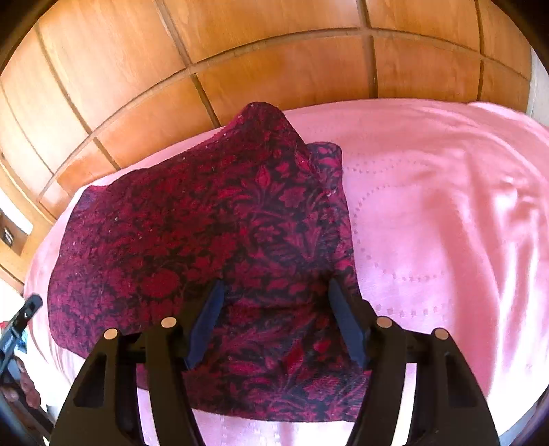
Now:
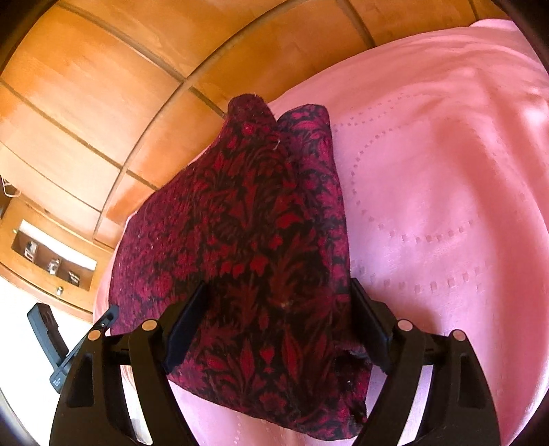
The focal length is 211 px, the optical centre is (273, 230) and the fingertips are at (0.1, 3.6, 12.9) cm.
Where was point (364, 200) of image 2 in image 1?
[363, 241]
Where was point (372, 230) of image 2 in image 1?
[369, 266]
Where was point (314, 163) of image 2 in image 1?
[335, 198]
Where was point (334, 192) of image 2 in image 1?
[348, 228]
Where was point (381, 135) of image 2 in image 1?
[381, 188]
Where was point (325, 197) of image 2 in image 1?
[343, 229]
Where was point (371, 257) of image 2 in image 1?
[367, 287]
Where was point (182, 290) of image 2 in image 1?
[197, 295]
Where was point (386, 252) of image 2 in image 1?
[380, 285]
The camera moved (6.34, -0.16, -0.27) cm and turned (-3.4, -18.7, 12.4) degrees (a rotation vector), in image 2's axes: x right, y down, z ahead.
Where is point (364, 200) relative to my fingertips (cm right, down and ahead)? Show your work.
In image 1: (363, 241)
Lens distortion: small
Corrected for the turn = (363, 241) rotated by (3.4, 18.7, -12.4) degrees = (460, 197)
Shift in x = 460 − 364 = 96 px
Pixels from centre = 460 − 273 = 187 px
Depth = (focal length × move right − pixels from centre × move ahead) ÷ shift = (211 × 6.34 − 187 × (-0.27)) ÷ 96 = (1337.74 − (-50.49)) ÷ 96 = 1388.23 ÷ 96 = 14.5 cm
Right of the camera ≈ 6.8 cm
Down from the camera ≈ -2.2 cm
Offset = (right, down, depth) − fingertips = (6.8, -2.2, 14.5) − (0.1, 3.6, 12.9) = (6.7, -5.8, 1.6) cm
If I closed now, would that point be between the fingertips? no
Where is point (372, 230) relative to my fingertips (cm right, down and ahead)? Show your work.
In image 1: (369, 266)
Lens distortion: small
Corrected for the turn = (369, 266) rotated by (3.4, 18.7, -12.4) degrees = (475, 225)
Shift in x = 475 − 372 = 103 px
Pixels from centre = 475 − 273 = 202 px
Depth = (focal length × move right − pixels from centre × move ahead) ÷ shift = (211 × 6.34 − 202 × (-0.27)) ÷ 103 = (1337.74 − (-54.54)) ÷ 103 = 1392.28 ÷ 103 = 13.5 cm
Right of the camera ≈ 6.8 cm
Down from the camera ≈ 0.0 cm
Offset = (right, down, depth) − fingertips = (6.8, 0.0, 13.5) − (0.1, 3.6, 12.9) = (6.7, -3.6, 0.6) cm
If I closed now, would that point be between the fingertips? no
